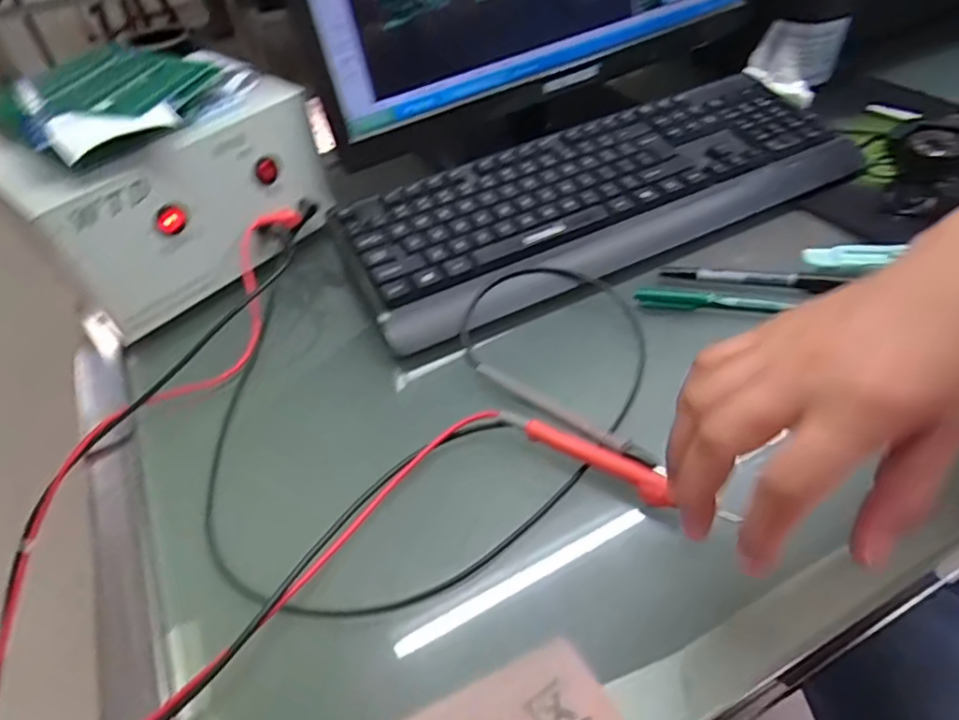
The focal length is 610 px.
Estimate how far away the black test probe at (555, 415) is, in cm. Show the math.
Edges: (476, 367), (659, 467)
Real size ≈ 12.8 cm
Size in pixels = √((659 − 476)² + (467 − 367)²) = 209 px
Distance from the camera = focal length × real size / size in pixels = 610 × 12.8 / 209 = 37.4 cm
